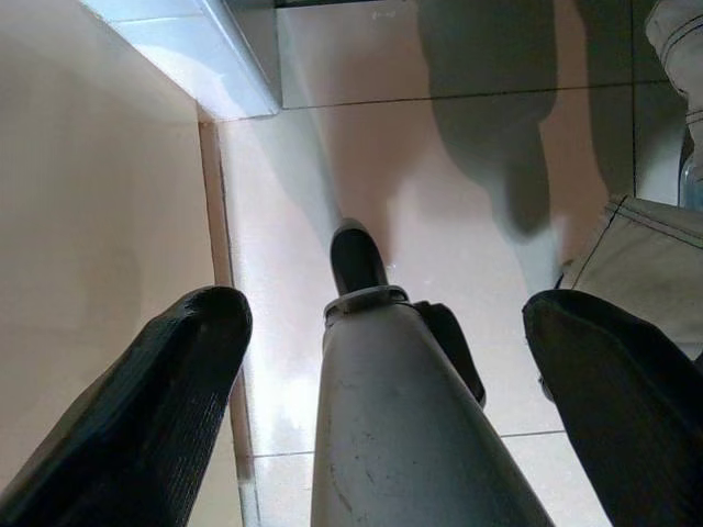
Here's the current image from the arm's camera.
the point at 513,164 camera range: 59.0 cm.
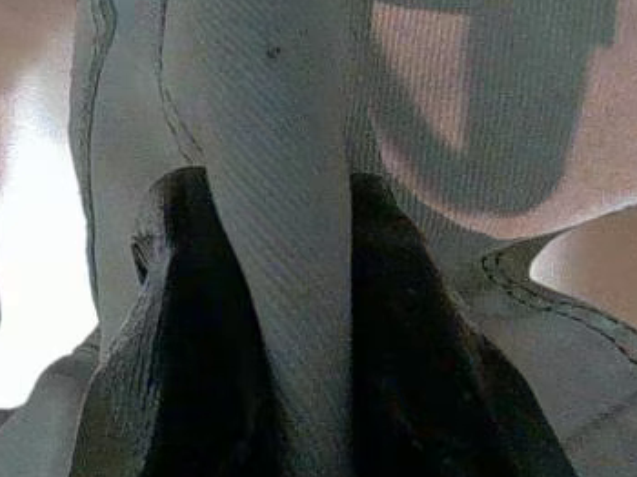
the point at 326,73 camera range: 7.5 cm.
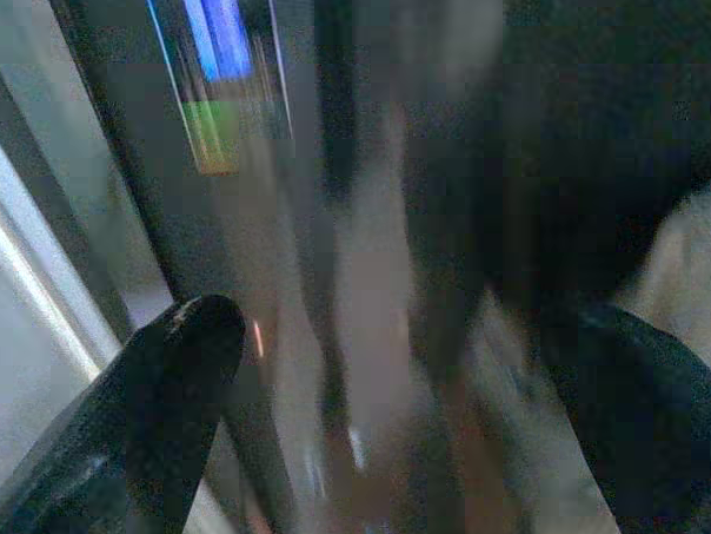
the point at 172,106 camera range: 22.8 cm.
